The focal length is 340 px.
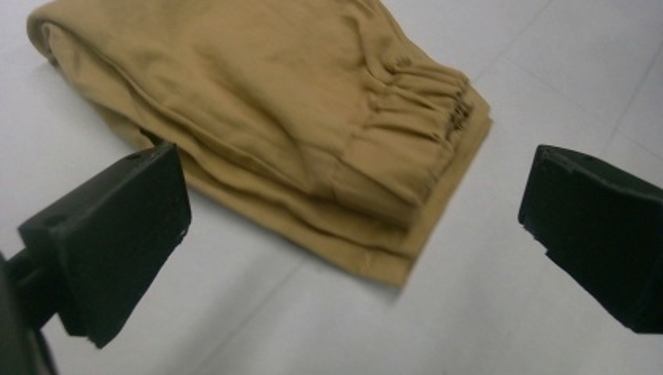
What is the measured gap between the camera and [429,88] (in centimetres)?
16.4

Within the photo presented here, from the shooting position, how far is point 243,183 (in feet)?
0.53

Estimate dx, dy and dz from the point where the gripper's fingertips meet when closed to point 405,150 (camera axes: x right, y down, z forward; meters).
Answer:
(0.027, -0.011, 0.036)

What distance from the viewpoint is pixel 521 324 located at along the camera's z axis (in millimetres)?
157

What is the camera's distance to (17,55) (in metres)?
0.19

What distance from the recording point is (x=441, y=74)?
17.3cm

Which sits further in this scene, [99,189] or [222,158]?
[222,158]

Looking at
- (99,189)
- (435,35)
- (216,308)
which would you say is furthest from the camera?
(435,35)

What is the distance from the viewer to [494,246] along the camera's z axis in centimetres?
17.4

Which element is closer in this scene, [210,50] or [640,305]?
[640,305]

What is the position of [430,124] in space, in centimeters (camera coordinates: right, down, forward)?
(4.4, -2.9, 15.2)

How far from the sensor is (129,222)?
63mm

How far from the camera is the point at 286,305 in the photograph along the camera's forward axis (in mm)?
146

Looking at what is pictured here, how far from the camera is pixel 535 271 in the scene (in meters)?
0.17

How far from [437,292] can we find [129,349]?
0.431 feet

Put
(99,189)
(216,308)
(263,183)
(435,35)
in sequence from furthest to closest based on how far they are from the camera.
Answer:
(435,35) → (263,183) → (216,308) → (99,189)

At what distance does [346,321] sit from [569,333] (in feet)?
0.35

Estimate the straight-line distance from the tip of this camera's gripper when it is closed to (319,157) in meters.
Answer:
0.04

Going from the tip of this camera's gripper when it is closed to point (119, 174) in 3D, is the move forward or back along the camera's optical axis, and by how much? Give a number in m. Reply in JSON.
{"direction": "back", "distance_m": 0.043}

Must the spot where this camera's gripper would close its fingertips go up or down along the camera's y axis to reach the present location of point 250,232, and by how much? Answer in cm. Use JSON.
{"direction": "down", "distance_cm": 2.5}

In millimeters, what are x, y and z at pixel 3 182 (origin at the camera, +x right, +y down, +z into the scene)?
(-150, -3, 154)

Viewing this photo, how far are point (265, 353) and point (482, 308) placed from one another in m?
0.10

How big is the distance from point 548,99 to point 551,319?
15.1 centimetres

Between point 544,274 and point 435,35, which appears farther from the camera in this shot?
point 435,35

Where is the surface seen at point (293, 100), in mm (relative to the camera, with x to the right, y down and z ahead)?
(-19, -43, 166)

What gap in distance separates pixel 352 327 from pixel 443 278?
0.05 meters
